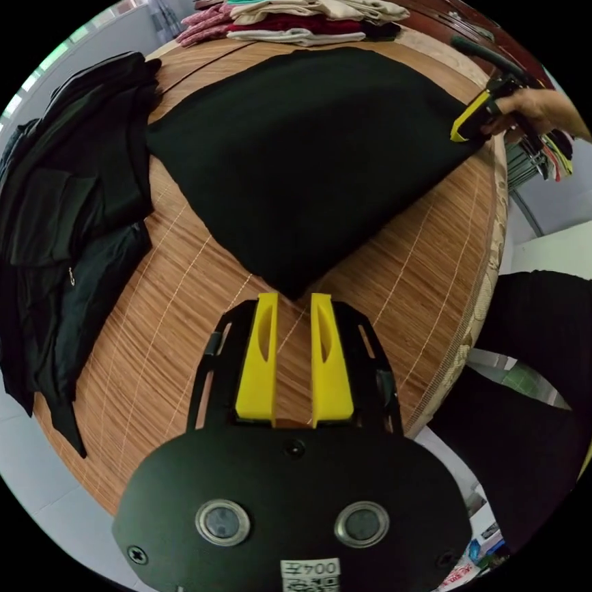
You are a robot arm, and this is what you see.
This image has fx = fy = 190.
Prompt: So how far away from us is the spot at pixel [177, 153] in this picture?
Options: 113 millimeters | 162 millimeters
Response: 162 millimeters

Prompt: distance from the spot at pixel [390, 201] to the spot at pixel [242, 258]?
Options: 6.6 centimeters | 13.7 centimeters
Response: 13.7 centimeters

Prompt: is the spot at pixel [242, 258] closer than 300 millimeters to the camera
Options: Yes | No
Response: Yes

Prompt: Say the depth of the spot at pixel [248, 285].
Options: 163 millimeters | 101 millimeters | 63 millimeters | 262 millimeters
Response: 163 millimeters

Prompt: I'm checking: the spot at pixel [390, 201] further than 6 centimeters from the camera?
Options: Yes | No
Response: Yes

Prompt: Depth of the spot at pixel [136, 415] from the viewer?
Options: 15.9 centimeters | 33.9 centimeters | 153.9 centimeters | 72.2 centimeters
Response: 15.9 centimeters

